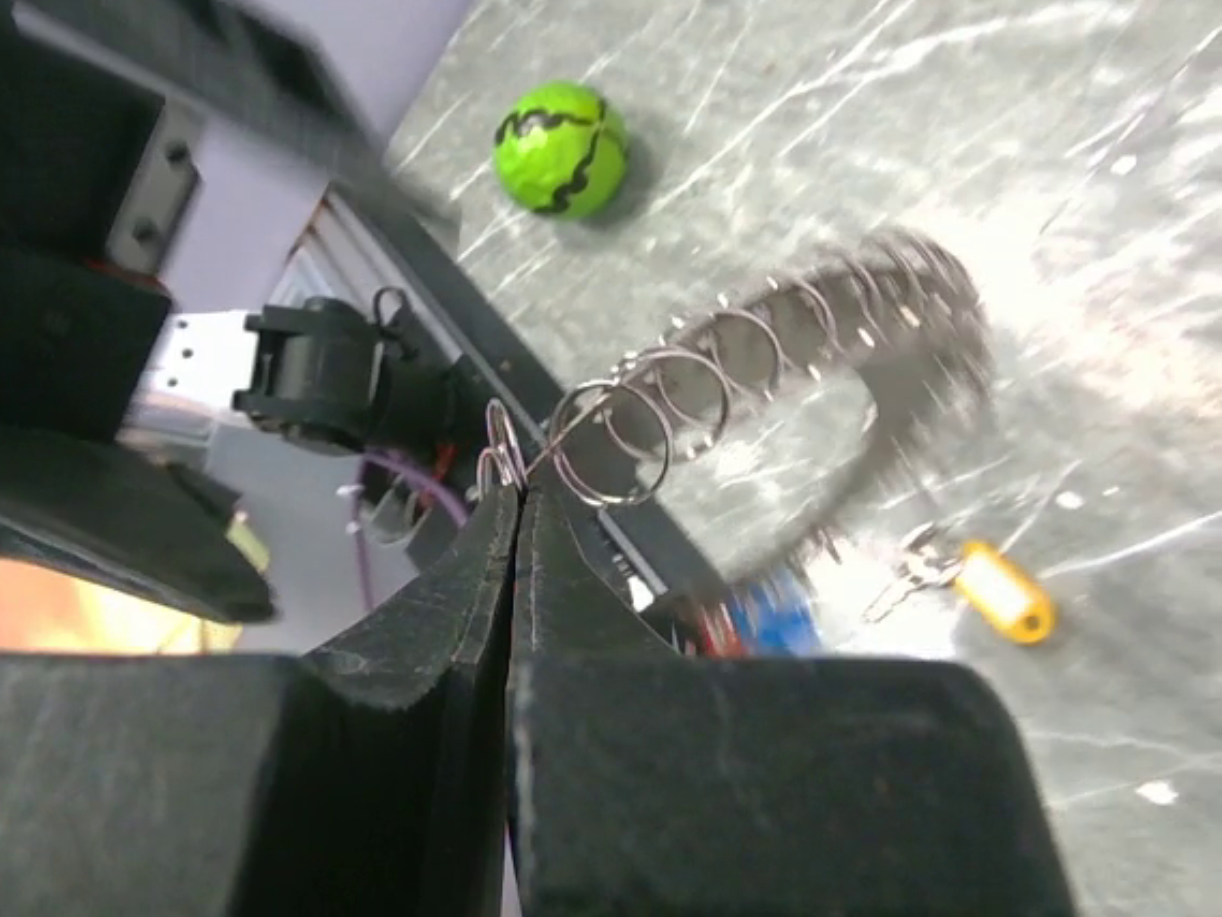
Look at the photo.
Input: Confirm or deny: the green ball is wider than 4.6 cm.
Output: yes
Input: Please determine how far apart the yellow-headed key @ x=986, y=591 and the green ball @ x=563, y=149 are. Round it.
Output: 32 cm
